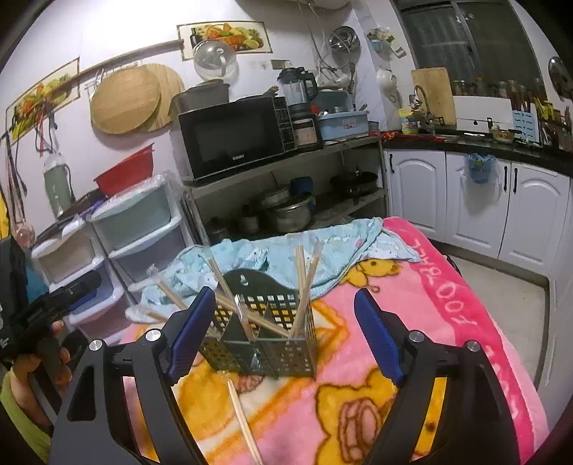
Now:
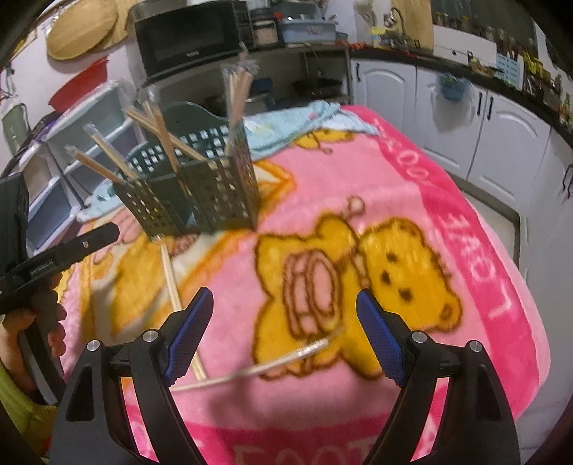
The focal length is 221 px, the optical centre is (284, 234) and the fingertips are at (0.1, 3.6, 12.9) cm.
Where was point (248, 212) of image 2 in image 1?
[311, 368]
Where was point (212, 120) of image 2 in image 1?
[280, 288]
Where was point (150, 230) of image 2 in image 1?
[216, 365]
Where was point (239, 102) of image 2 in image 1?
[311, 286]
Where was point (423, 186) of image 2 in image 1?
[458, 326]
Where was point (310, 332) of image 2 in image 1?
[356, 458]
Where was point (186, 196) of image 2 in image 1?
[255, 351]
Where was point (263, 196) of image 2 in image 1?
[320, 344]
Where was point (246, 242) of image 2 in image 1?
[308, 390]
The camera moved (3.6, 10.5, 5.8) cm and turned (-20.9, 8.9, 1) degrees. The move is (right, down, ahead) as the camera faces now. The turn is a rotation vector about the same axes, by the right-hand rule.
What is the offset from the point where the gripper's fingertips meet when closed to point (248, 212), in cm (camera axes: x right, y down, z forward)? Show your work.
Same point in image 1: (311, 368)
Lens distortion: too large to triangulate
Depth by eye ≈ 25.4 cm
Right of the camera = (x - centre x) · depth / focal length = (248 - 284) · 25.4 / 221 = -4.1 cm
Down from the camera = (y - centre y) · depth / focal length = (212 - 234) · 25.4 / 221 = -2.5 cm
From the fingertips = (right, down, depth) - fingertips = (-4.1, -2.5, 25.4) - (0.1, 3.6, 12.9) = (-4.2, -6.1, 12.5) cm
Between the fingers? no
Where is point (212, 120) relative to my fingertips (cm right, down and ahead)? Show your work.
Same point in image 1: (280, 288)
Lens distortion: too large to triangulate
Depth by eye ≈ 23.4 cm
Right of the camera ≈ -8.8 cm
Down from the camera ≈ -14.0 cm
From the fingertips = (right, down, depth) - fingertips = (-8.8, -14.0, 23.4) - (0.1, 3.6, 12.9) = (-8.9, -17.6, 10.5) cm
Between the fingers? no
